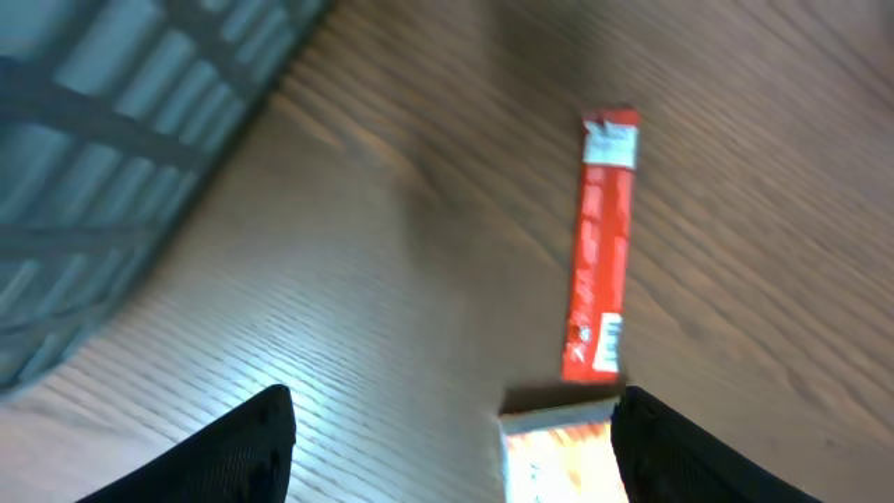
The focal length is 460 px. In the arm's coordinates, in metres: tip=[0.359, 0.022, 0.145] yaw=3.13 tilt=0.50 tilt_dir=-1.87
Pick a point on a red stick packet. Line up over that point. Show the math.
Red stick packet: pixel (612, 123)
Spot straight below the gripper: (403, 319)
Gap right in the picture ≈ 0.117 m
Gap up in the picture ≈ 0.112 m
Picture right, in the arm's axes = (cos(yaw), sin(yaw)) = (cos(3.13), sin(3.13)) = (-1.000, 0.012)
Picture up, in the arm's axes = (-sin(yaw), cos(yaw)) = (-0.012, -1.000)
Move = gap right × picture right + gap up × picture up = 0.117 × (-1.000, 0.012) + 0.112 × (-0.012, -1.000) = (-0.118, -0.111) m
Target = tip + move = (0.359, 0.022) + (-0.118, -0.111) = (0.241, -0.089) m
Length of the move = √((-0.118)² + (-0.111)²) = 0.162 m
Lined up to begin with (within 0.02 m)? 0.162 ≥ 0.02, so no
